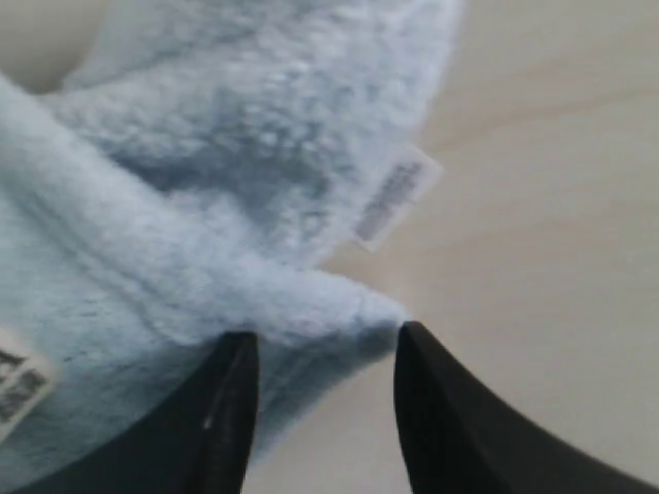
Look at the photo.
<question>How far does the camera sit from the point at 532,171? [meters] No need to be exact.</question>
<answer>The point at 532,171 sits about 0.11 m away.</answer>
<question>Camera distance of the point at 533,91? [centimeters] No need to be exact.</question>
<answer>It's roughly 10 cm from the lens.</answer>
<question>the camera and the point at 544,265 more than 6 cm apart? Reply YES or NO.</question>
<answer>YES</answer>
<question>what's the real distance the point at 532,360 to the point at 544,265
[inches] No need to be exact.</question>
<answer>Around 1 in, point to point.</answer>
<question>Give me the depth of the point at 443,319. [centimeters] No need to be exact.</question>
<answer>Somewhere near 13 cm.</answer>
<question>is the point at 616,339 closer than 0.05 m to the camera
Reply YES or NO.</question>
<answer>NO</answer>
